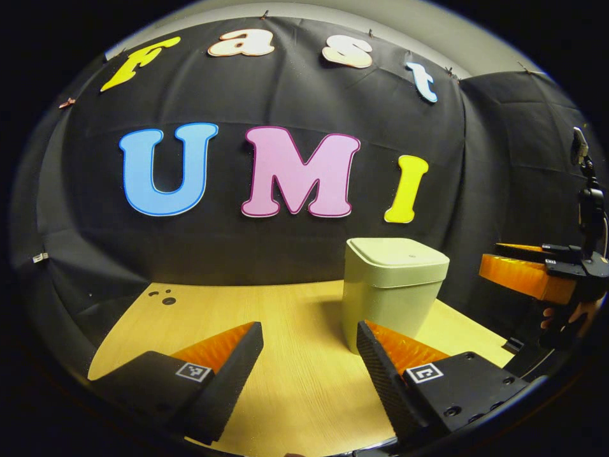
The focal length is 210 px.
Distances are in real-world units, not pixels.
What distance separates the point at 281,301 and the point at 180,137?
65.9cm

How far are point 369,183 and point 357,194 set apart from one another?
2.31 inches

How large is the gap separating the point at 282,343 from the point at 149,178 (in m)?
0.636

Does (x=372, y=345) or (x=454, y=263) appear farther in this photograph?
(x=454, y=263)

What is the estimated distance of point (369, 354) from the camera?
4.01 inches

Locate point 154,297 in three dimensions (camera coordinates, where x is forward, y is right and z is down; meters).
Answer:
(0.557, -0.551, 0.280)

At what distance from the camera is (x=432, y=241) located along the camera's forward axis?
857 millimetres

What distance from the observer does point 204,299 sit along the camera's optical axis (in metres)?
0.607

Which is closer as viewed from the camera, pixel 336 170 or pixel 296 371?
pixel 296 371

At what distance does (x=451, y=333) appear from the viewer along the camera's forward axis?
0.410 metres

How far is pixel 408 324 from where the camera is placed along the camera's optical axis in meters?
0.366

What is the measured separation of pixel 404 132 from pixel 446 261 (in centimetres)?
57.5

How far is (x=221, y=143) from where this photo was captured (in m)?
0.490

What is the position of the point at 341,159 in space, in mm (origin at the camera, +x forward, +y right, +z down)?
(594, 115, -246)

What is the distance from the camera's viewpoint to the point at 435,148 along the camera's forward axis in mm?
688

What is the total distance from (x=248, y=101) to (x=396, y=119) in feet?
1.707

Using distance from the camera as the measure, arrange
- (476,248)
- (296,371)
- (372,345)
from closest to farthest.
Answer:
(372,345) < (296,371) < (476,248)

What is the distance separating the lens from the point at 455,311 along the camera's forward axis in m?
0.521

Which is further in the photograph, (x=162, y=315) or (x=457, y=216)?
(x=457, y=216)

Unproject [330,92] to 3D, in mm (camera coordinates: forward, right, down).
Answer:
(512, 82, -497)

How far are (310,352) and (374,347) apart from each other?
39.9 cm

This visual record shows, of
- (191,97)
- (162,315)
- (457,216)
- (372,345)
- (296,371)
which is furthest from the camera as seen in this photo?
(457,216)

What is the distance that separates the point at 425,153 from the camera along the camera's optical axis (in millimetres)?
682
